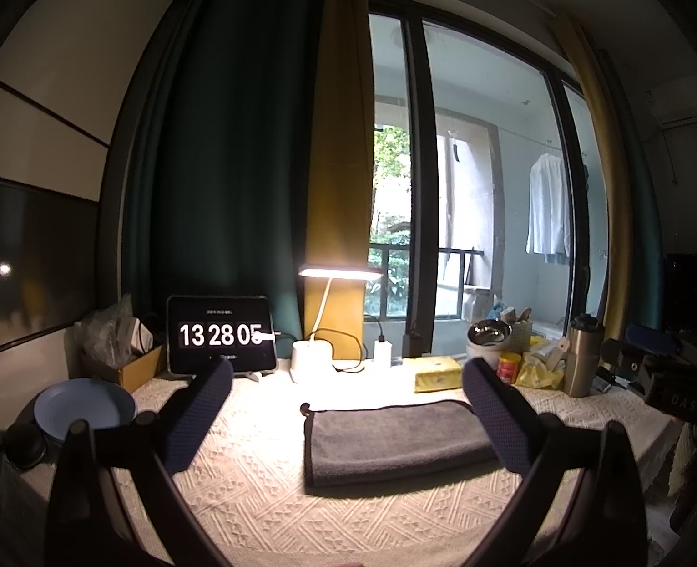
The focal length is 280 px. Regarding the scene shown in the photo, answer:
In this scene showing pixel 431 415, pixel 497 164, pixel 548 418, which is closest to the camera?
pixel 548 418

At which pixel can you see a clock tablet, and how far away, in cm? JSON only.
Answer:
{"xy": [222, 335], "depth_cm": 57.2}

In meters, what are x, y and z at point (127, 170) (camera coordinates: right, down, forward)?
(-0.528, -0.269, 0.466)

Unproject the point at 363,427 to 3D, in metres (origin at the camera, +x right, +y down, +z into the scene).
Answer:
(0.025, 0.232, 0.407)

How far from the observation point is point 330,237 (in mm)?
620

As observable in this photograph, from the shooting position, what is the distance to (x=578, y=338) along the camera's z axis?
42.3 centimetres

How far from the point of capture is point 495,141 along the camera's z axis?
220.8cm

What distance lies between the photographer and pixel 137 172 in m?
0.485

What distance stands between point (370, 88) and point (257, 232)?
0.458 m

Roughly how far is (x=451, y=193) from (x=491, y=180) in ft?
1.752

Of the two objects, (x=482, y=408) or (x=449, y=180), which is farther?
(x=449, y=180)

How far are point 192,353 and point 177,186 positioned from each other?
403 millimetres

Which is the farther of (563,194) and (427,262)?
(563,194)

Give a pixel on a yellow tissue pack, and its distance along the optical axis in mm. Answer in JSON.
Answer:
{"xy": [438, 374], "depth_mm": 550}

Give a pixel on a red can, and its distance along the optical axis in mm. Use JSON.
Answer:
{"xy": [509, 367], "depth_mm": 545}

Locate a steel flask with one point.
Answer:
[583,356]

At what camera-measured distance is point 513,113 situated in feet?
6.861

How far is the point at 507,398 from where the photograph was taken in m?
0.076

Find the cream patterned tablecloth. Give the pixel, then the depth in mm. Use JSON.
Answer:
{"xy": [256, 497], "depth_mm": 238}

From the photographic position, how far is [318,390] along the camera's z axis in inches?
21.85

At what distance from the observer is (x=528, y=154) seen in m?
2.052

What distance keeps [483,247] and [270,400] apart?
8.183 feet

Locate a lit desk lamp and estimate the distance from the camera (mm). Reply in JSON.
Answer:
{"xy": [340, 274], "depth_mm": 514}
